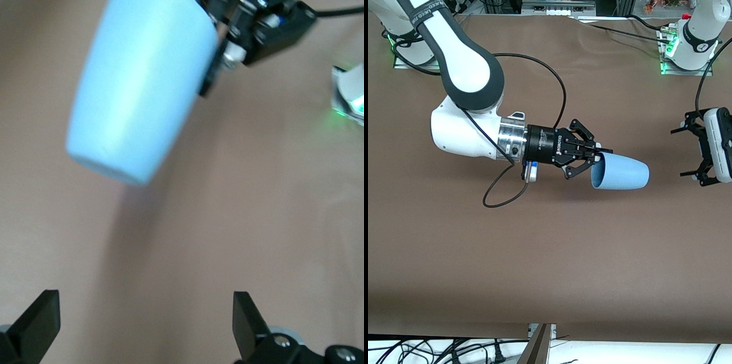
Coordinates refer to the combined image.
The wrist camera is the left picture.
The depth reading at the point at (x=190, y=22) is 18.9 cm.
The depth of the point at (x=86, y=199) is 57.1 cm.
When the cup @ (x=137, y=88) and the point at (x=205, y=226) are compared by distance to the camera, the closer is the cup @ (x=137, y=88).
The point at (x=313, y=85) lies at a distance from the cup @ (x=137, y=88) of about 86.7 cm.
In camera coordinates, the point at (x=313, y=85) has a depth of 90.1 cm.
